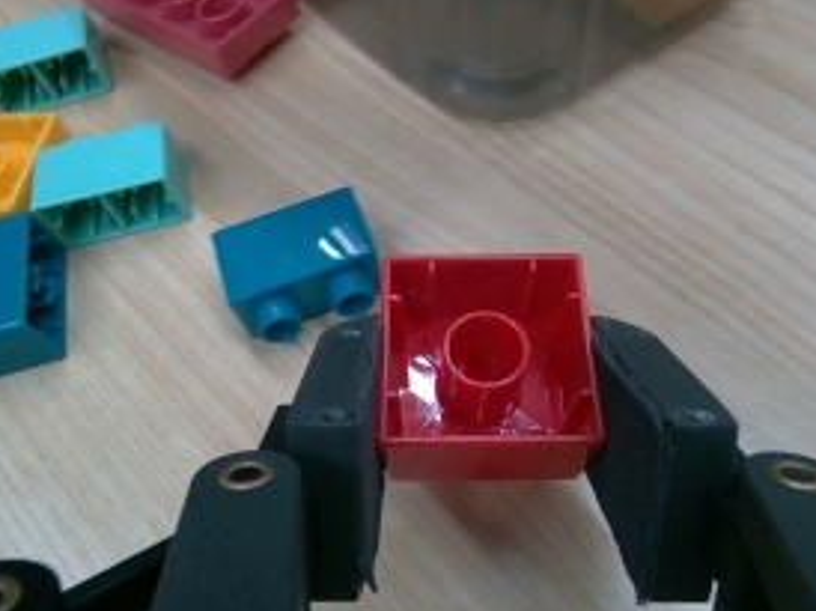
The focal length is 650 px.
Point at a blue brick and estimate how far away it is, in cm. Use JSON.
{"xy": [299, 263], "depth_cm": 13.1}
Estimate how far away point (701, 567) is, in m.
0.074
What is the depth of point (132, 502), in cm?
12.5
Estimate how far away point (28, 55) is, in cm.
17.3
